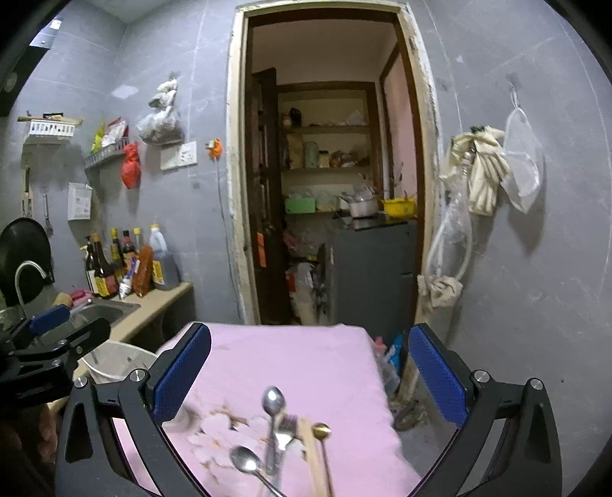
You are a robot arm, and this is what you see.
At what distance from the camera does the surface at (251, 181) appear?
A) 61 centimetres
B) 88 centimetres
B
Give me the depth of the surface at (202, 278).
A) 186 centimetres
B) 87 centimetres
B
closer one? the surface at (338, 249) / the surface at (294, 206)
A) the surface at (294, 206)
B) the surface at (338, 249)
B
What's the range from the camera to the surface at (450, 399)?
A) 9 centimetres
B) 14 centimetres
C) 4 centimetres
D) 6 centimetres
D
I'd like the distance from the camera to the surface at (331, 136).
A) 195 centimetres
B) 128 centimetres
A
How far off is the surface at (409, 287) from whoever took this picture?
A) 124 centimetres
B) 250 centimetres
A
